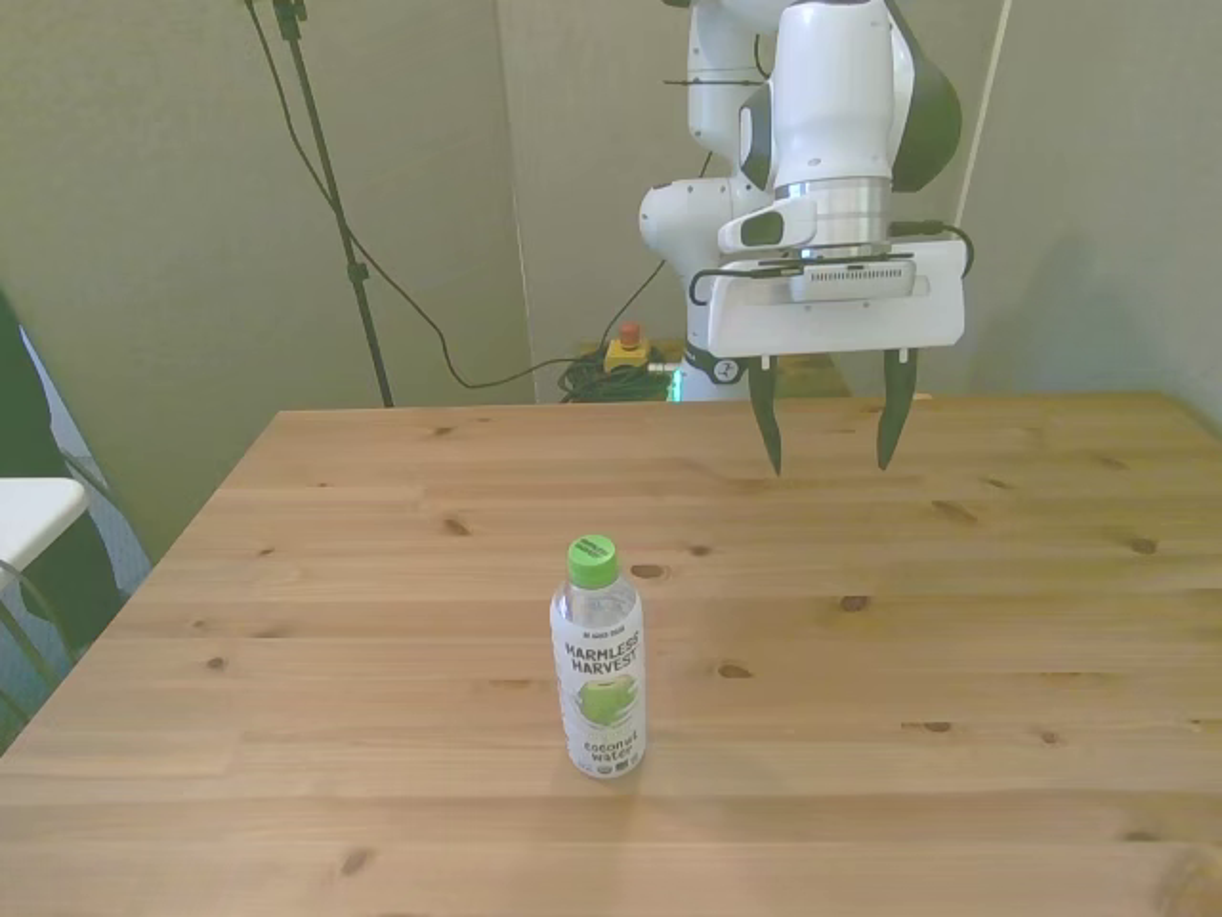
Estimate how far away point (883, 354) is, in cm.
59.3
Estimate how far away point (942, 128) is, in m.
0.596
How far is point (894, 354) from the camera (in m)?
0.587
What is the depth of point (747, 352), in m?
0.585
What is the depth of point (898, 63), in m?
0.634
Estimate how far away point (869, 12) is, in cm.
51.4
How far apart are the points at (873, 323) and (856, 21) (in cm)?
20.8
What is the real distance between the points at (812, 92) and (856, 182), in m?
0.069
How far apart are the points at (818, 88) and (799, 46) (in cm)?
3.4
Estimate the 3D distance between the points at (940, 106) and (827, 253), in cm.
16.8
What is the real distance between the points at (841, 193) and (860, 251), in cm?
4.8
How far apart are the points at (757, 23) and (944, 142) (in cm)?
25.0
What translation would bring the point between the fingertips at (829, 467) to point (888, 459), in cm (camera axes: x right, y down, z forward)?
4.4, -0.6, -1.5
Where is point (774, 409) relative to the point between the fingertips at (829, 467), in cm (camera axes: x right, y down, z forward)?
-5.0, -4.6, -2.0
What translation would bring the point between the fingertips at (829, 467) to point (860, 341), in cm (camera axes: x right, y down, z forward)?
1.1, -9.8, -4.2
